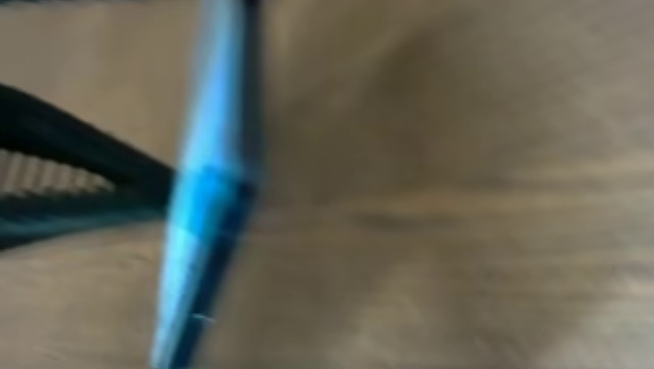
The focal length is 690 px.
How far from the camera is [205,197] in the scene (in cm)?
13.1

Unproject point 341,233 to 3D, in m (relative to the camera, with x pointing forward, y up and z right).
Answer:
(0.322, -0.023, 0.007)

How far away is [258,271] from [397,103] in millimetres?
113

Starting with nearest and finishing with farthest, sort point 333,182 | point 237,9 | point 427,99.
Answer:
point 237,9
point 427,99
point 333,182

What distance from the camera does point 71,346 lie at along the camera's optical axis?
1.582 ft

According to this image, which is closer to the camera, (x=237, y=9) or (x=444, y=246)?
(x=237, y=9)

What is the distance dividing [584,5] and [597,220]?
8.3cm

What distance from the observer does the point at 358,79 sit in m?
0.340

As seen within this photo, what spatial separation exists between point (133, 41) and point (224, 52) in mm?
397

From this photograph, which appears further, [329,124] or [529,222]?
[329,124]

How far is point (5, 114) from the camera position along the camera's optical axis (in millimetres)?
213

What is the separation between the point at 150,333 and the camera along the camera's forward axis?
0.414 metres

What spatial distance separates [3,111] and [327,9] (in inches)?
7.87

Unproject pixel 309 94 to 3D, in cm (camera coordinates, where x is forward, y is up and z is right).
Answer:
(36.4, 4.6, -0.9)

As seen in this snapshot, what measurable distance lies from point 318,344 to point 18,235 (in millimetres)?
161

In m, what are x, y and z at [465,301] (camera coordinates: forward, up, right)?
(0.265, -0.046, 0.054)

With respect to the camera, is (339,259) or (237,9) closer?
(237,9)

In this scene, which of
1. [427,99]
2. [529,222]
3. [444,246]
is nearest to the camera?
[529,222]

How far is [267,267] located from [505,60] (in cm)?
15.6

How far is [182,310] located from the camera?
14.2 cm

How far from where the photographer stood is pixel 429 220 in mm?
288

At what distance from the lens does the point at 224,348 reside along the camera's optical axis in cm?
36.1

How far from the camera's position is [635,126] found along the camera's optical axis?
236mm
